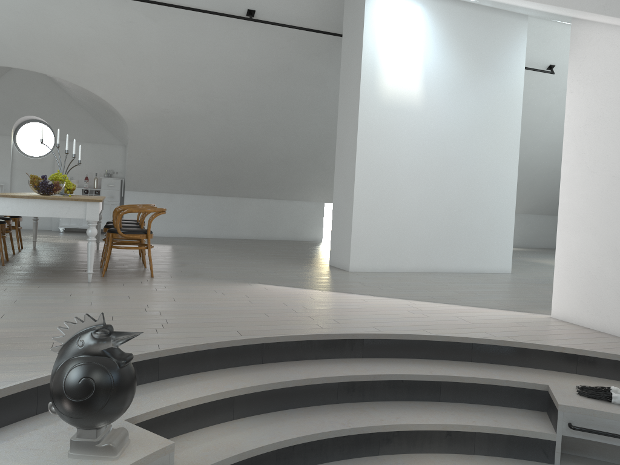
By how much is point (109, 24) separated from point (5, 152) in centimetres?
468

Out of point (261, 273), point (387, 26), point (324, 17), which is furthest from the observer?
point (324, 17)

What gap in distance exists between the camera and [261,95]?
9340 millimetres

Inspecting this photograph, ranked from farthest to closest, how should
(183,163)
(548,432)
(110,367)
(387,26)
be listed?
(183,163), (387,26), (548,432), (110,367)

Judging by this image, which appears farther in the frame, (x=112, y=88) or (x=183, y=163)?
(x=183, y=163)

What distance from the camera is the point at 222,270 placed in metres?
6.53

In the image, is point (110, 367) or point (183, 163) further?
point (183, 163)

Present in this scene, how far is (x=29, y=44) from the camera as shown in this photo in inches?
306

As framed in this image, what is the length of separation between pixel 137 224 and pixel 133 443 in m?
4.58

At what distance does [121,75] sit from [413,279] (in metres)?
5.54

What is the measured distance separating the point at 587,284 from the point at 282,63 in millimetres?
6045

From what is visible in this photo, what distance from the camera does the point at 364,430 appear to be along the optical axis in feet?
9.81

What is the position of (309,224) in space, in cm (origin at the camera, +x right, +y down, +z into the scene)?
(-1, 20, 1233)

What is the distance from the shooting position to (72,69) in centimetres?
826

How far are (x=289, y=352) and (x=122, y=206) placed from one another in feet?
15.1

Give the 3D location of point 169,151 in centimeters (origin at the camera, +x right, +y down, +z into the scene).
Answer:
(-266, -122, 1014)

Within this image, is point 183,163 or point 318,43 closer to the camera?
point 318,43

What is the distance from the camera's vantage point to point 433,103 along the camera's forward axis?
24.4 feet

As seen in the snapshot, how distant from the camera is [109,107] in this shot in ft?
30.2

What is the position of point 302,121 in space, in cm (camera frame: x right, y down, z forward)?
(-14, -178, 1004)

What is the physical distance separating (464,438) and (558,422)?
531 mm

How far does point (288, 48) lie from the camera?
8.57 metres

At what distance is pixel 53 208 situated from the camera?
4.95 m
